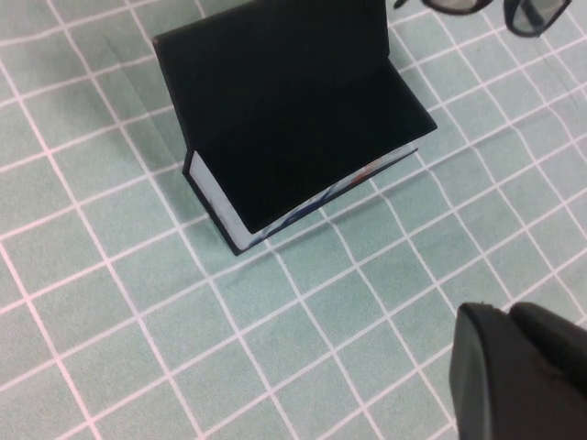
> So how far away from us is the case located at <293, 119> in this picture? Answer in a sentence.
The estimated depth of the case located at <293, 119> from the camera is 33.9 cm.
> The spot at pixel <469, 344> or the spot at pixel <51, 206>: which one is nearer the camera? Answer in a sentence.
For the spot at pixel <469, 344> versus the spot at pixel <51, 206>, closer to the camera is the spot at pixel <469, 344>.
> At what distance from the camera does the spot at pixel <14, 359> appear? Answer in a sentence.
By my estimate, the spot at pixel <14, 359> is 30.2 cm from the camera.
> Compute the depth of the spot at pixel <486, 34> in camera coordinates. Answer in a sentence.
By my estimate, the spot at pixel <486, 34> is 46.5 cm from the camera.
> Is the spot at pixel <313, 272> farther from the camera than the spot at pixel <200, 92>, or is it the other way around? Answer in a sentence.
Comparing how far the spot at pixel <313, 272> and the spot at pixel <200, 92> are from the camera, the farther is the spot at pixel <313, 272>.
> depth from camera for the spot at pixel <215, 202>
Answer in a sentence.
The spot at pixel <215, 202> appears at a camera distance of 33.4 cm.
